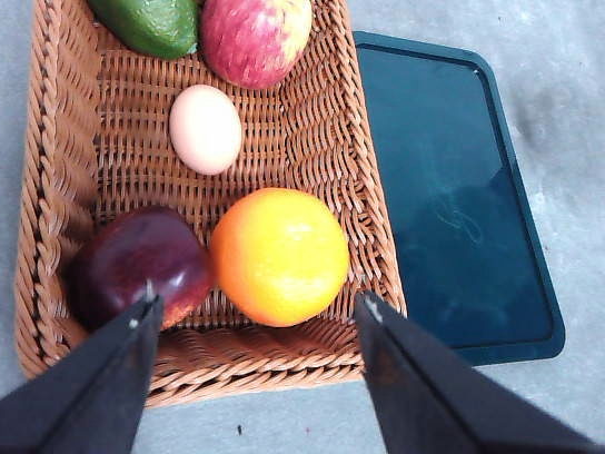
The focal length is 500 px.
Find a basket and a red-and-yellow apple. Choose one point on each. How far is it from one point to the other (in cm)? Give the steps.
Basket: at (99, 161), depth: about 30.3 cm
Red-and-yellow apple: at (255, 26), depth: about 30.1 cm
Offset in the image plane: about 12.3 cm
Depth offset = 30.3 - 30.1 = 0.2 cm
Total distance = sqrt(offset in the image plane^2 + depth offset^2) = sqrt(12.3^2 + 0.2^2) = 12.3 cm
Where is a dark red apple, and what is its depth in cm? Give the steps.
Position in the image: (149, 243)
Opposite edges: (79, 321), (194, 235)
Span in pixels = sqrt((194 - 79)^2 + (321 - 235)^2) = 144 px
Real span: about 6.9 cm
Depth = focal length * real span / span in pixels = 500 * 6.9 / 144 = 24.0 cm
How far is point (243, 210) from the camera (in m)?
0.272
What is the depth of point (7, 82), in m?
0.312
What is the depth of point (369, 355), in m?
0.112
